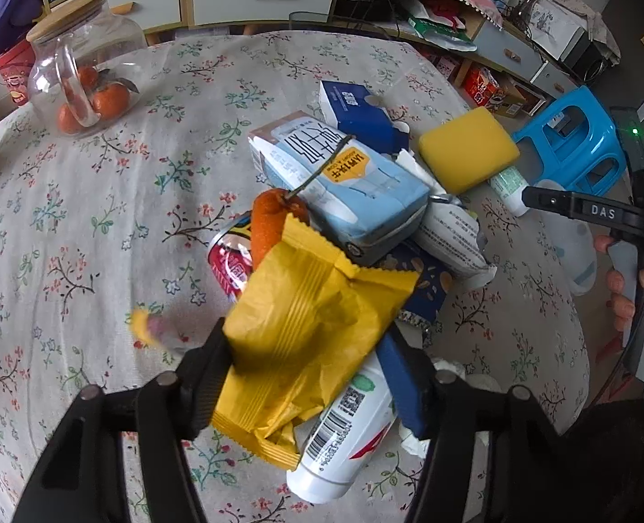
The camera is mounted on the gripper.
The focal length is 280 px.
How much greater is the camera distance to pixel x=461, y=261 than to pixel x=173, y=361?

0.025m.

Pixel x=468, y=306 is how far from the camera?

0.199m.

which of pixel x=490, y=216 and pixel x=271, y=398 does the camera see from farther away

Pixel x=490, y=216.

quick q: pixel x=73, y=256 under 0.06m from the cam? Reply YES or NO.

NO.

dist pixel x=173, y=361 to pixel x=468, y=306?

0.212m.

